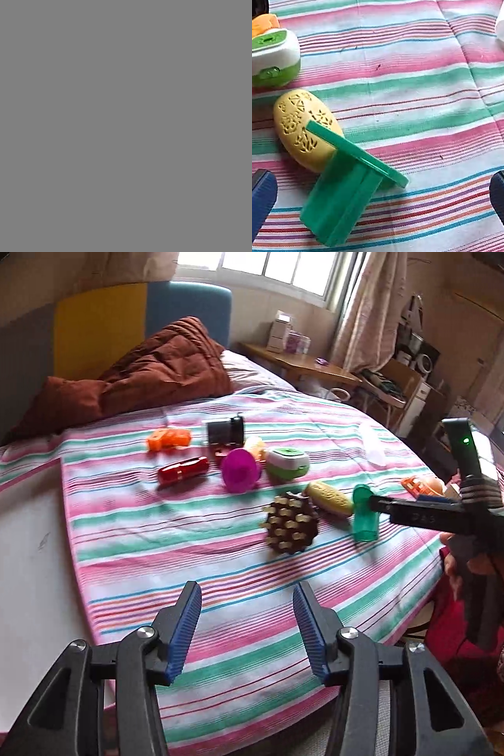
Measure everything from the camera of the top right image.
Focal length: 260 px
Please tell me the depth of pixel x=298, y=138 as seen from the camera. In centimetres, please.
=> 16.7 cm
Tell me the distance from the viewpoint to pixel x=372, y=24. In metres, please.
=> 0.263 m
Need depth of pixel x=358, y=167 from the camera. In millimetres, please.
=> 141 mm
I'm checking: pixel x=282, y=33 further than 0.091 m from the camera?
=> yes
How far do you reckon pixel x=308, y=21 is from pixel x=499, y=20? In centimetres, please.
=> 21.6 cm
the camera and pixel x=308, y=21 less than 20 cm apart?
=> no
